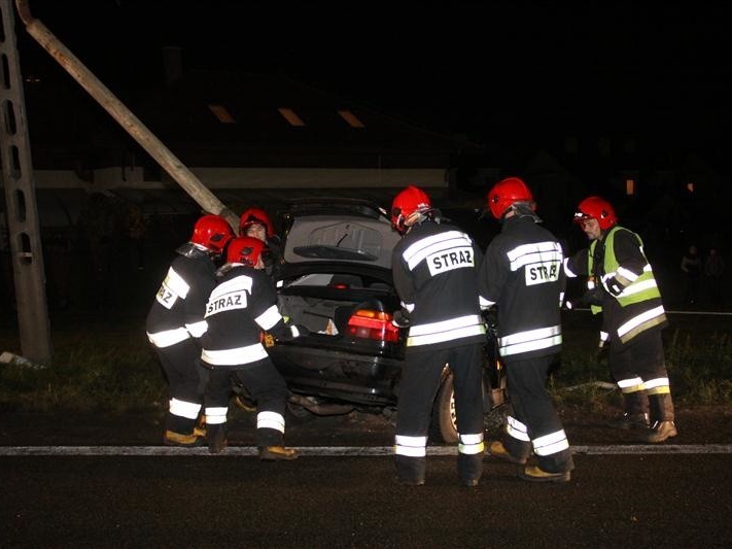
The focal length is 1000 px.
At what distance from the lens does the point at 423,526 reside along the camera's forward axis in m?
5.50

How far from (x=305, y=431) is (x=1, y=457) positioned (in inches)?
90.5

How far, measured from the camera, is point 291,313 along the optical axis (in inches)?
323

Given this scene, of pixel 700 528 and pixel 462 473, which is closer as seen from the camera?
pixel 700 528

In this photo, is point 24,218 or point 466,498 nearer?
point 466,498

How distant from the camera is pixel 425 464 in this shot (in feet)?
21.7

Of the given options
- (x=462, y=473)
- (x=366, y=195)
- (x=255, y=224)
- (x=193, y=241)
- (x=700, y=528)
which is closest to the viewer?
(x=700, y=528)

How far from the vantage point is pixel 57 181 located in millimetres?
39096

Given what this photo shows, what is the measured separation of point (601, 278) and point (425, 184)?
3308cm

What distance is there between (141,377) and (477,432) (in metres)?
4.75

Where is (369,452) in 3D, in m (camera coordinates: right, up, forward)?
(0.02, -1.28, 7.22)

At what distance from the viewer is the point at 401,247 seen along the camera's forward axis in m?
6.45

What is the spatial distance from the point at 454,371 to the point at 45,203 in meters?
33.3

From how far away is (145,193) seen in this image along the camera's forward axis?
36.7 metres

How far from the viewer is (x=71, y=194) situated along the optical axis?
127 feet

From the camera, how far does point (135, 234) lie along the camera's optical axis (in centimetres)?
2796

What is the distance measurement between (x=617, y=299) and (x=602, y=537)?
2794 mm

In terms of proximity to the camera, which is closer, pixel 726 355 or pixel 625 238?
pixel 625 238

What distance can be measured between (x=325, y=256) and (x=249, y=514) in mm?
3186

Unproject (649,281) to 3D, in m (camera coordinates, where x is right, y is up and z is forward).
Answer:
(2.19, -0.06, 7.73)

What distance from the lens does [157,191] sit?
122 feet

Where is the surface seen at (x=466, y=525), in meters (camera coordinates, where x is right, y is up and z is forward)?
(0.55, -1.38, 5.51)

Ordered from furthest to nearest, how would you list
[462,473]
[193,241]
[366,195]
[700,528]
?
1. [366,195]
2. [193,241]
3. [462,473]
4. [700,528]
